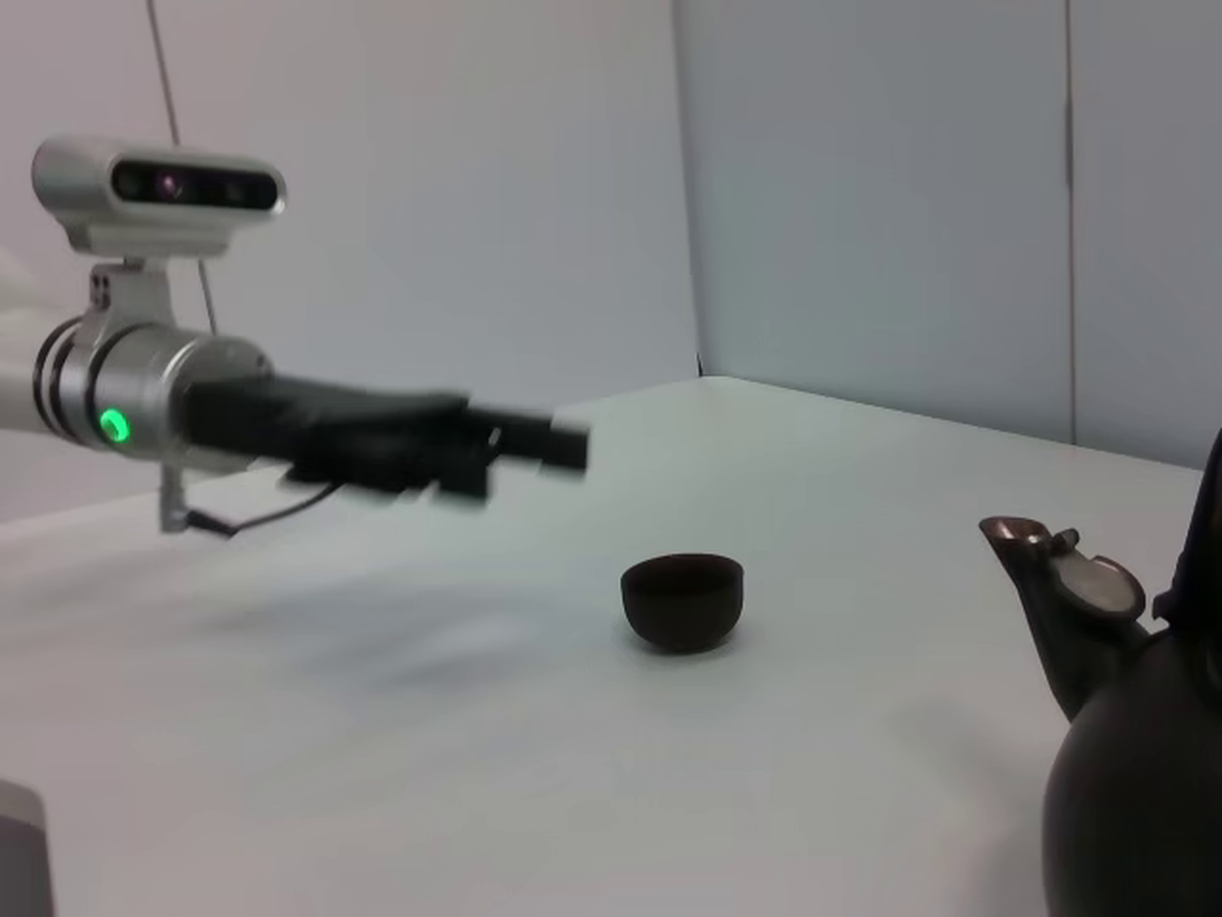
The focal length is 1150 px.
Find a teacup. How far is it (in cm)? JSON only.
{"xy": [682, 598], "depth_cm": 45.7}
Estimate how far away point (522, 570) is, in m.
0.59
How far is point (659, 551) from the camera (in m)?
0.60
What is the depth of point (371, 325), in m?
0.89
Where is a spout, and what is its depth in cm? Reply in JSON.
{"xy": [1049, 575], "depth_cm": 29.2}
